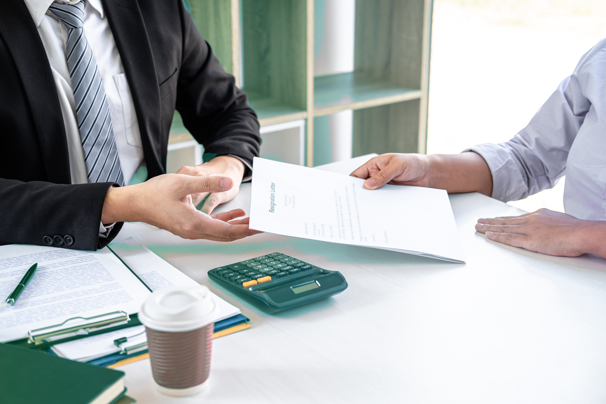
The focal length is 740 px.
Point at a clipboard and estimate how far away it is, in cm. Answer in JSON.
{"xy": [77, 329], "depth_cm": 81.8}
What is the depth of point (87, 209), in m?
1.04
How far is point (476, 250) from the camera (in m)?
1.08
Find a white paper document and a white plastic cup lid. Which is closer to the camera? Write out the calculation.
White paper document: pixel (351, 212), depth ~ 111.2 cm
White plastic cup lid: pixel (179, 309), depth ~ 70.4 cm
Comparison: 70.4 < 111.2
Answer: white plastic cup lid
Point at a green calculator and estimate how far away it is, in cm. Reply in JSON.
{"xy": [277, 281], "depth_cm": 92.5}
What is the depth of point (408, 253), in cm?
106.4
